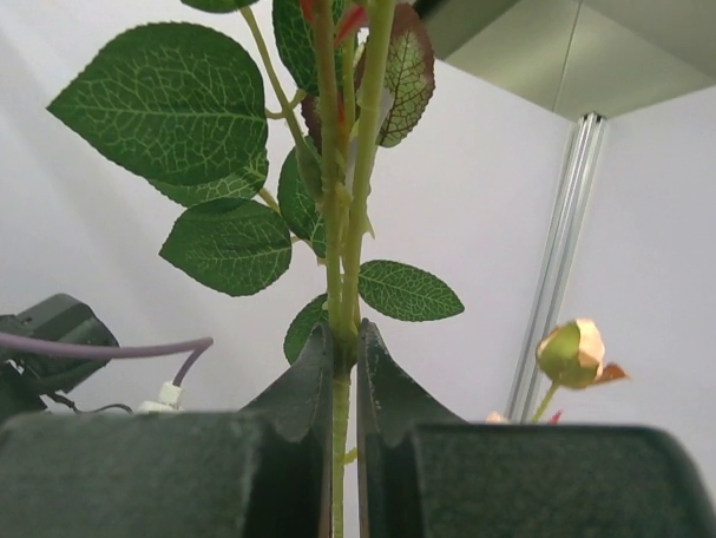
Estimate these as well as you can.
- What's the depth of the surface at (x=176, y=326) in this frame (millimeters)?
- ~569 millimeters.
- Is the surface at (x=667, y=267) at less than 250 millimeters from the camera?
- No.
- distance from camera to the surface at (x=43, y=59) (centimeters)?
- ~50.8 centimeters.
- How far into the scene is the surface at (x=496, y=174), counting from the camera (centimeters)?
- ~72.2 centimeters.
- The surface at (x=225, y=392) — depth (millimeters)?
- ~594 millimeters.
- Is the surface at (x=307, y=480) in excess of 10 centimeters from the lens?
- No.
